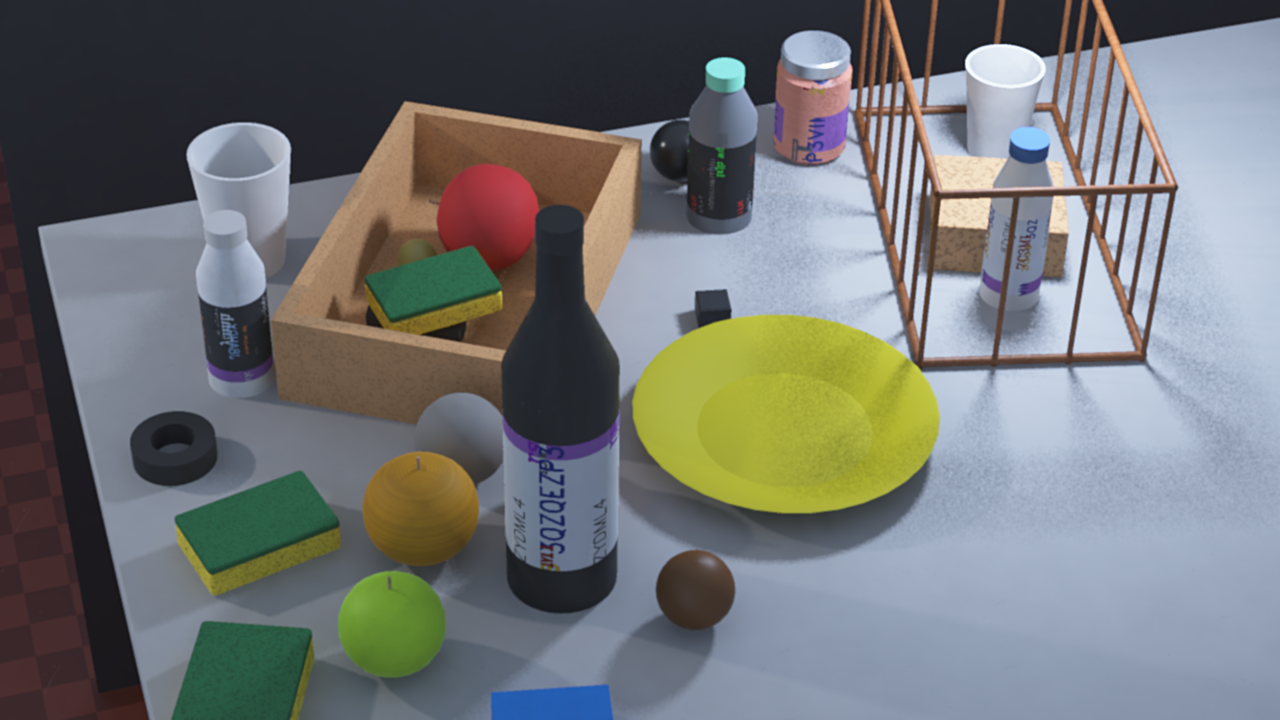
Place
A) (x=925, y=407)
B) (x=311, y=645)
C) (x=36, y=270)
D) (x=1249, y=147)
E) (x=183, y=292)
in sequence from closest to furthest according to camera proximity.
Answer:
(x=311, y=645) → (x=925, y=407) → (x=183, y=292) → (x=1249, y=147) → (x=36, y=270)

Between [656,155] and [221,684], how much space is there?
65.9cm

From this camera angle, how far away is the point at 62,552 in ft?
9.869

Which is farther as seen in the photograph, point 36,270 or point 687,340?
point 36,270

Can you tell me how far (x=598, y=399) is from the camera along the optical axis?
5.129 feet

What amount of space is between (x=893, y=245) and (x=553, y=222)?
545 mm

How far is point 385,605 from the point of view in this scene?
158.5cm

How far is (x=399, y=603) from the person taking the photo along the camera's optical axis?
1.587 m

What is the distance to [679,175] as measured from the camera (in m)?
2.043

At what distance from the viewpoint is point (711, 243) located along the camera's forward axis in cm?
200.0

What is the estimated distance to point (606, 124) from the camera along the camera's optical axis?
256.1cm

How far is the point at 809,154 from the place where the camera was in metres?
2.075

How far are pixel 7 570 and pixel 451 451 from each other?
142.0 cm

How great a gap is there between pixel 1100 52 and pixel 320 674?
100.0 cm

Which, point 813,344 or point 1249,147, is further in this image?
point 1249,147

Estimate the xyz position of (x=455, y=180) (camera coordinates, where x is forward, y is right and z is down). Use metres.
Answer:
(1.927, -0.144, -0.140)

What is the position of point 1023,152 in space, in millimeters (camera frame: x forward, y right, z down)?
(1854, 288, -156)

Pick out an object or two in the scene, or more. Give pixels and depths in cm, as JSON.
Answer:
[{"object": "jar", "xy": [812, 97], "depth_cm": 204.0}, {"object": "block", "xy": [712, 306], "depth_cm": 190.4}]
